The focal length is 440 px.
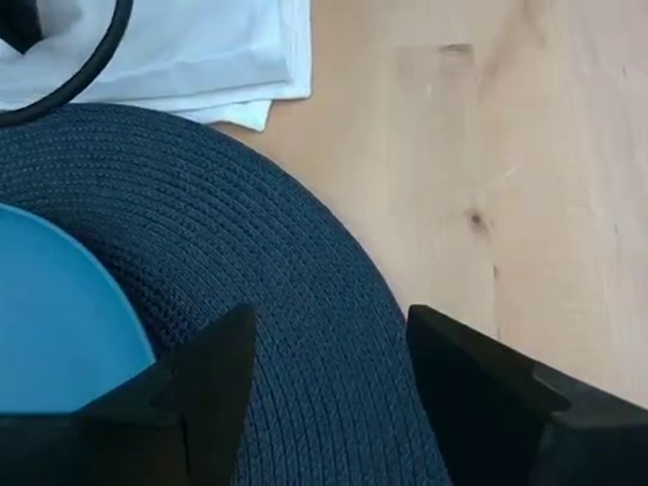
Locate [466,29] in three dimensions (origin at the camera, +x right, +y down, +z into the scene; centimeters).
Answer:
(7.4, -11.2, 23.6)

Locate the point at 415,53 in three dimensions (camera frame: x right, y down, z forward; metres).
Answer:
(0.047, -0.099, 0.233)

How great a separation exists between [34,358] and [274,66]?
188 millimetres

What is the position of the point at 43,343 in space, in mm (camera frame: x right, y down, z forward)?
(-132, 47, 193)

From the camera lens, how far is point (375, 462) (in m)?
0.173

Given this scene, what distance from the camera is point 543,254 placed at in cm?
19.7

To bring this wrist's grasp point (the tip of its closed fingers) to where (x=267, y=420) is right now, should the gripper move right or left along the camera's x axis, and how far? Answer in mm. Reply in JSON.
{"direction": "left", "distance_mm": 24}

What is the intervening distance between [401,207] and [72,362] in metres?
0.168

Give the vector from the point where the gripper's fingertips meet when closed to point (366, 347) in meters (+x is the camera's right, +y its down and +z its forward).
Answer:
(0.017, 0.025, 0.077)

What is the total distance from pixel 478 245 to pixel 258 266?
0.099m

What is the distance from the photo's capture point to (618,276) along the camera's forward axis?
7.58 inches

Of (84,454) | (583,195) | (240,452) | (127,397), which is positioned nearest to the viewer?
(84,454)

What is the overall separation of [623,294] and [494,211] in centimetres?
6.0

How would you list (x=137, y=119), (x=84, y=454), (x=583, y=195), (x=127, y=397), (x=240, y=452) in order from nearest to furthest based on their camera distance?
1. (x=84, y=454)
2. (x=127, y=397)
3. (x=240, y=452)
4. (x=583, y=195)
5. (x=137, y=119)

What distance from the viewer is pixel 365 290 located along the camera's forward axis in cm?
19.3

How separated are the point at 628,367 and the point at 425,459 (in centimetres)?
8.8

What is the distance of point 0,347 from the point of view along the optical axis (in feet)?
0.638

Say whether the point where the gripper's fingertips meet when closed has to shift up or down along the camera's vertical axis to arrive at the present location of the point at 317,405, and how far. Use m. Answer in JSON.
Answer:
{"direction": "down", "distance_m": 0.048}

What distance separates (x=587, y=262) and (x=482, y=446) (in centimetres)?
14.9

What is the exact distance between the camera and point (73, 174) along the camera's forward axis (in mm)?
220

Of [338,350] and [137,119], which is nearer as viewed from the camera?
[338,350]

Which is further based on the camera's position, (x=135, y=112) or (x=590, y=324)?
(x=135, y=112)

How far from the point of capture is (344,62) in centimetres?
23.4

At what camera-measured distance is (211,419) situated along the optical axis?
6.6 cm

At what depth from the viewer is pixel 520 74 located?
0.225 meters

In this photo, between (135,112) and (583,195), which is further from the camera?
(135,112)

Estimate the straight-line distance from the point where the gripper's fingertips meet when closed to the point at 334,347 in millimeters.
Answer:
82
